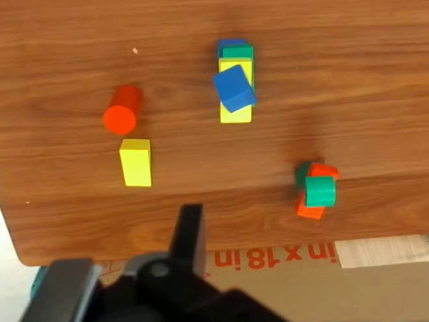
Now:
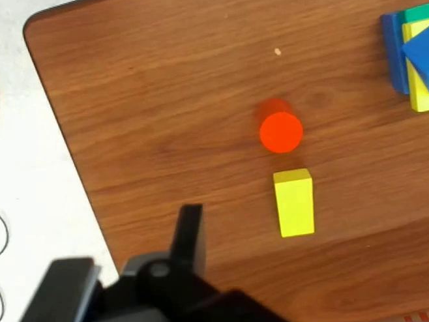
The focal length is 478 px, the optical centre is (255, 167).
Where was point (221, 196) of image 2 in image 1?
[80, 149]
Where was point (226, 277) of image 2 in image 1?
[81, 207]
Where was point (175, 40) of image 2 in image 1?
[52, 26]
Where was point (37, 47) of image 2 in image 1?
out of view
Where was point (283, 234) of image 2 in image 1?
[127, 184]
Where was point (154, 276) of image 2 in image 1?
on the gripper
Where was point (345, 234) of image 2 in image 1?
[178, 190]
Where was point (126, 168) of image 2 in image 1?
[5, 114]
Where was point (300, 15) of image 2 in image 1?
[154, 27]
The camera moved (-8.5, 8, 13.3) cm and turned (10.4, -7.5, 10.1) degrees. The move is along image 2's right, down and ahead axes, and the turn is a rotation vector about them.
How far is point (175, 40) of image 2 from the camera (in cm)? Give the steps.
Match in image 1: (52, 26)
Lens distortion: small
With the camera's turn undone = (52, 26) rotated by (-10.4, 7.5, -10.1) degrees = (114, 150)
Shift in y = 150 - 40 = 110 px
Pixels from centre = 150 - 167 = -17 px
Depth = (focal length * move down - pixels from centre * move ahead) / shift = (478 * 8 - (-17) * 13.3) / 110 = (3824 - (-226.1)) / 110 = 4050.1 / 110 = 36.8 cm
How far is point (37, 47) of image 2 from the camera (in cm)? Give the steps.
Match in image 1: out of view, so can't triangulate
Depth ~ 36.8 cm
